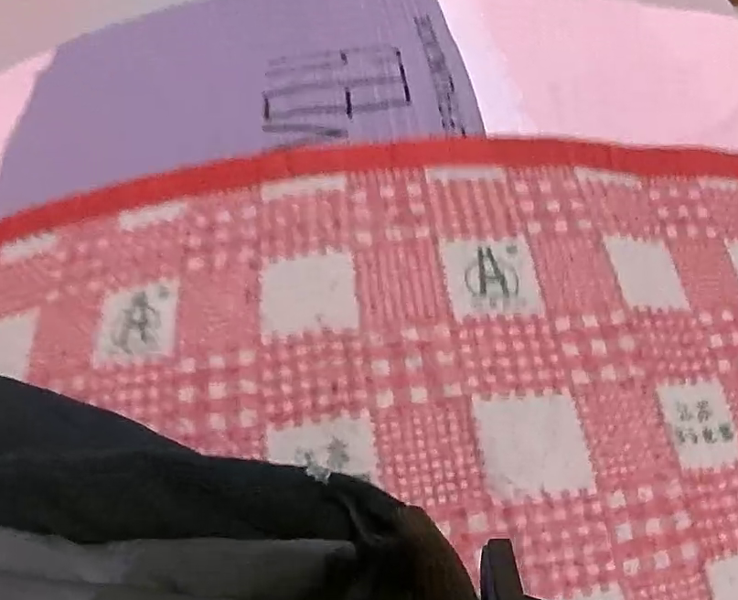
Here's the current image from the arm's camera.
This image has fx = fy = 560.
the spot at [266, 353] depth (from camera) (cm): 23.6
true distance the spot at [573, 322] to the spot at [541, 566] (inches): 4.3
